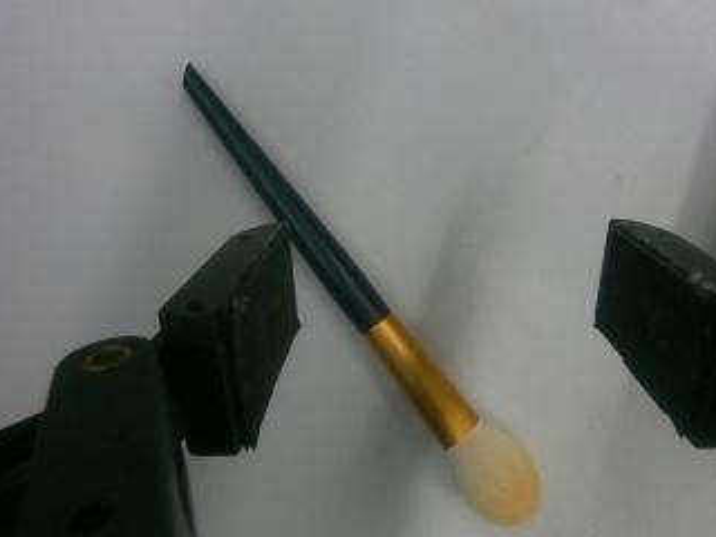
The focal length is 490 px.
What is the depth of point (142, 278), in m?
0.155
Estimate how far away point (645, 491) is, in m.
0.168
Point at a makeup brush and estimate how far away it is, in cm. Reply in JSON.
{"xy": [491, 462], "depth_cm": 15.5}
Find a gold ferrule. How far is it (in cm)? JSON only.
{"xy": [450, 419], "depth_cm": 15.4}
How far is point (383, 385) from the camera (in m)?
0.161
